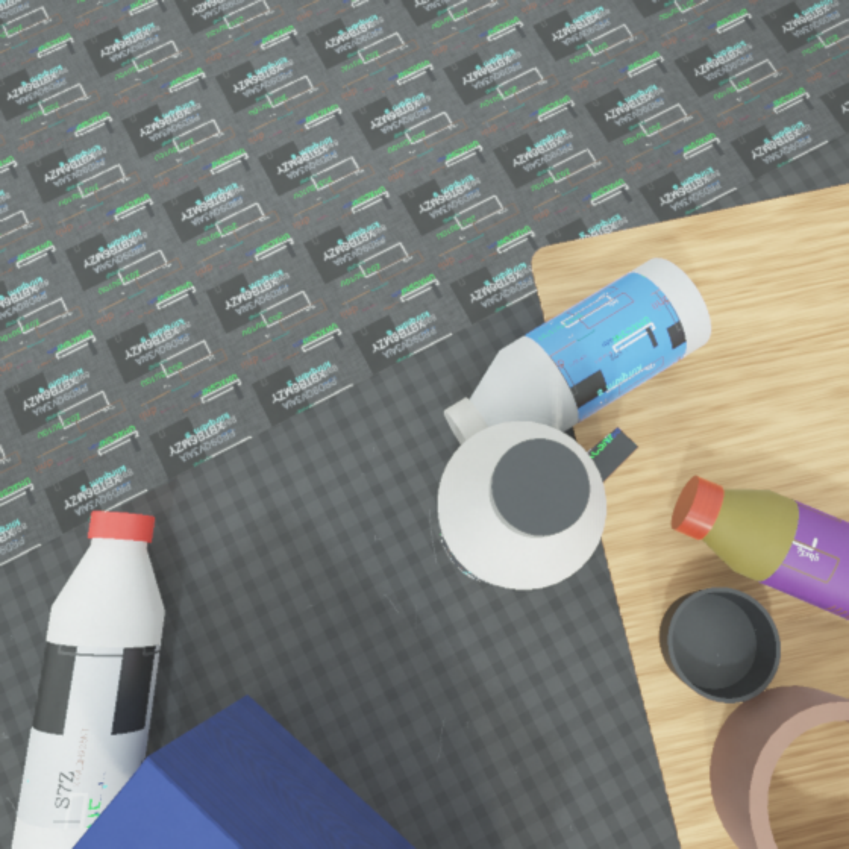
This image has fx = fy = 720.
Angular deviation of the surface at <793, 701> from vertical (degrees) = 0 degrees
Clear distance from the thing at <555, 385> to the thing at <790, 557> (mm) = 54 millimeters
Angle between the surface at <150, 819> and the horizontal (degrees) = 0 degrees
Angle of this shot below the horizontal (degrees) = 78 degrees
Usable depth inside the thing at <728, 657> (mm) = 19 millimeters
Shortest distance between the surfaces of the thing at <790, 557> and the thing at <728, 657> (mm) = 8 millimeters
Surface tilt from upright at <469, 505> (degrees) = 28 degrees
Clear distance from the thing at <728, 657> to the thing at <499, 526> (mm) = 64 millimeters
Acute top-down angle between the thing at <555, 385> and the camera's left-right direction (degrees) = 32 degrees
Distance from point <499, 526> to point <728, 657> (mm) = 203 millimeters
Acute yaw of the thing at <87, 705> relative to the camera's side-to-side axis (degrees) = 86 degrees
